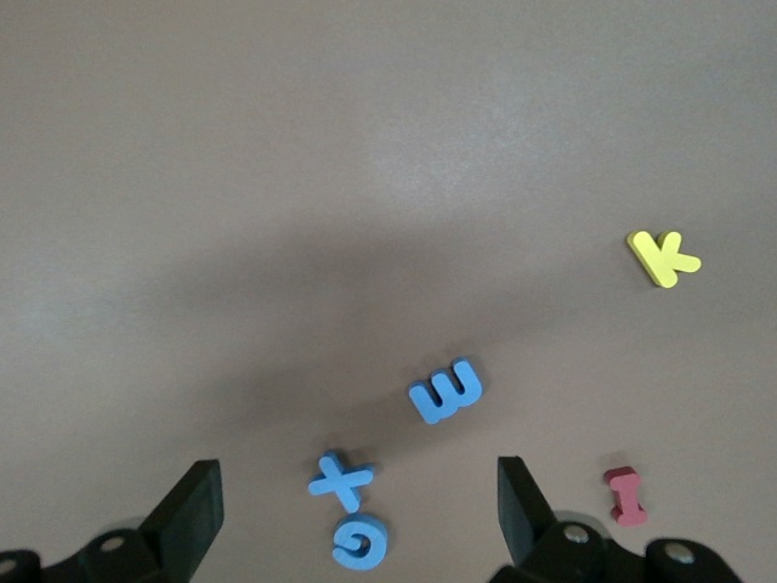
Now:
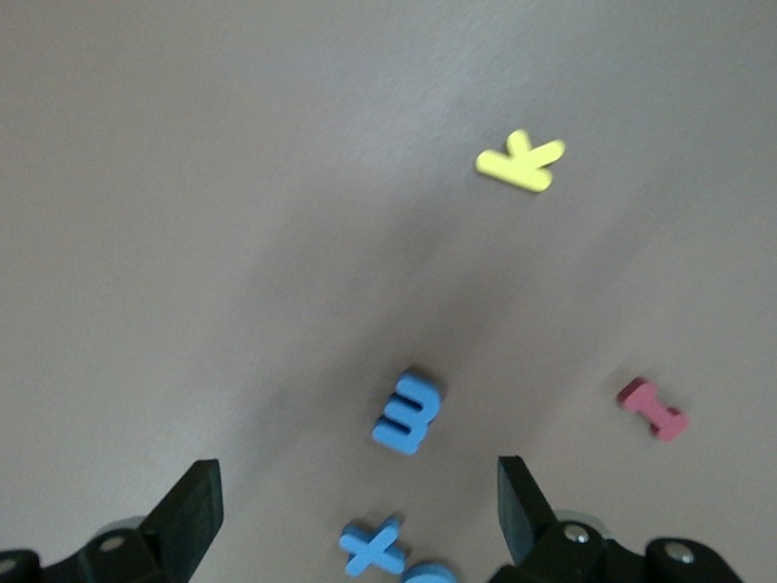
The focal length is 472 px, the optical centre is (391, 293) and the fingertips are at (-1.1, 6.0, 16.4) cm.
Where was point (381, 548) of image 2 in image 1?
[350, 484]
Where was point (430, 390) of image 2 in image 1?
[477, 381]
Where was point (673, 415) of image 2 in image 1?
[639, 509]
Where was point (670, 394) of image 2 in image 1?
[646, 492]
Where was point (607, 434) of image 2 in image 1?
[580, 495]
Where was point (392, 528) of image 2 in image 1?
[369, 473]
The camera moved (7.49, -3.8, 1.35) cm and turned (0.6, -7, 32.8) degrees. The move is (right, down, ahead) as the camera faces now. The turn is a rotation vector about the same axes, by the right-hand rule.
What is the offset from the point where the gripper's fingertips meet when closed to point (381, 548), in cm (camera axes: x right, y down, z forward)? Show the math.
Same point in image 1: (350, 484)
Lens distortion: small
Without the rotation = (350, 484) rotated by (-0.6, 7, -32.8) degrees = (518, 467)
Parallax in x = 518 − 381 = 137 px
Pixels from centre = 518 − 391 = 127 px
Depth = (focal length × move right − pixels from centre × move ahead) ÷ parallax = (472 × 7.49 − 127 × 1.35) ÷ 137 = (3535.28 − 171.45) ÷ 137 = 3363.83 ÷ 137 = 24.6 cm
Right of the camera = (x − centre x) × depth ÷ focal length = (381 − 391) × 24.6 ÷ 472 = -0.5 cm
Down from the camera = (y − centre y) × depth ÷ focal length = (548 − 293) × 24.6 ÷ 472 = 13.3 cm
From the fingertips = (right, down, depth) − fingertips = (-0.5, 13.3, 24.6) − (-1.1, 6.0, 16.4) = (0.6, 7.3, 8.2) cm
Between the fingers? no
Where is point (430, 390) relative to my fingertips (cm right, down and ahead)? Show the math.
Same point in image 1: (477, 381)
Lens distortion: small
Without the rotation = (477, 381) rotated by (-0.6, 7, -32.8) degrees = (573, 310)
Parallax in x = 573 − 430 = 143 px
Pixels from centre = 573 − 391 = 182 px
Depth = (focal length × move right − pixels from centre × move ahead) ÷ parallax = (472 × 7.49 − 182 × 1.35) ÷ 143 = (3535.28 − 245.7) ÷ 143 = 3289.58 ÷ 143 = 23.0 cm
Right of the camera = (x − centre x) × depth ÷ focal length = (430 − 391) × 23.0 ÷ 472 = 1.9 cm
Down from the camera = (y − centre y) × depth ÷ focal length = (390 − 293) × 23.0 ÷ 472 = 4.7 cm
From the fingertips = (right, down, depth) − fingertips = (1.9, 4.7, 23.0) − (-1.1, 6.0, 16.4) = (3.0, -1.3, 6.6) cm
Between the fingers? no
